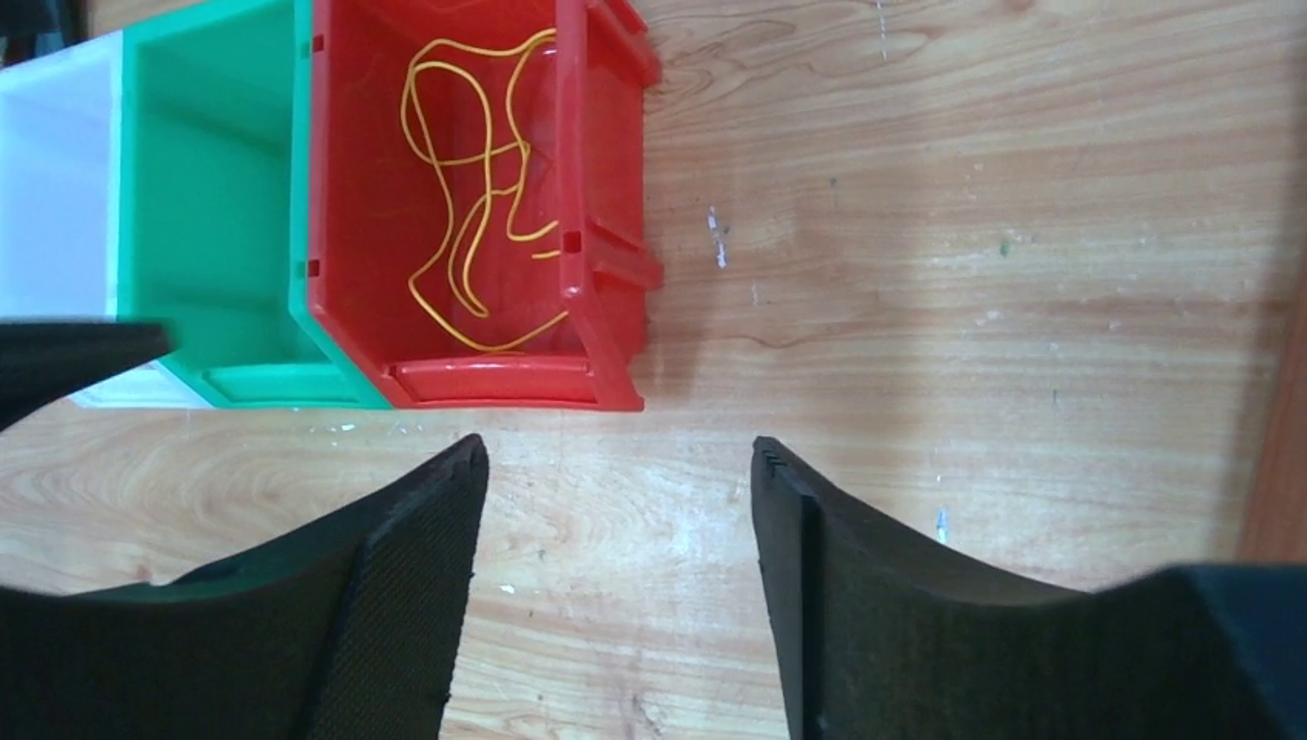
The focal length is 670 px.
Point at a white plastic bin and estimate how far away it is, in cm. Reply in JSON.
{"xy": [60, 91], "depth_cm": 34.8}
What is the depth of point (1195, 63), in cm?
21.5
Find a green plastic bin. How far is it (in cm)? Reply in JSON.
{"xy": [215, 60], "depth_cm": 31.4}
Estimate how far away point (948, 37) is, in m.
0.244
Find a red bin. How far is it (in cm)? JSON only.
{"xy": [583, 273], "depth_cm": 21.3}
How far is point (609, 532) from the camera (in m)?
0.291
